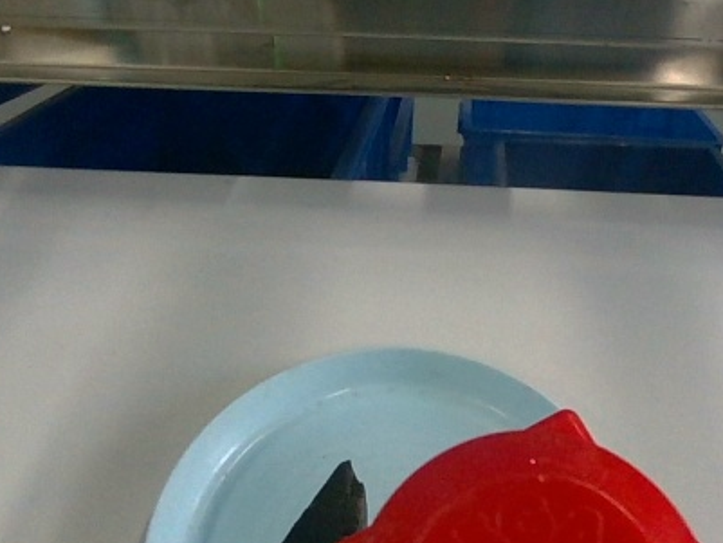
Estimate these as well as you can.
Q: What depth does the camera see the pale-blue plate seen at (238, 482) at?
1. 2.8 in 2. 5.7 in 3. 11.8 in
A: 3.
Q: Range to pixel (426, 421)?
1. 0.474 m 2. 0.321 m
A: 2.
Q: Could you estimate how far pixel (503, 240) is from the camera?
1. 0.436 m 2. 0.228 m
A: 1.
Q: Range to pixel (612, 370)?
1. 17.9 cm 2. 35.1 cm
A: 2.
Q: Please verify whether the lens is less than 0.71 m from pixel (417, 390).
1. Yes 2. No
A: 1.
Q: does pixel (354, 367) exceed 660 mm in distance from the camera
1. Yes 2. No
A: 2.
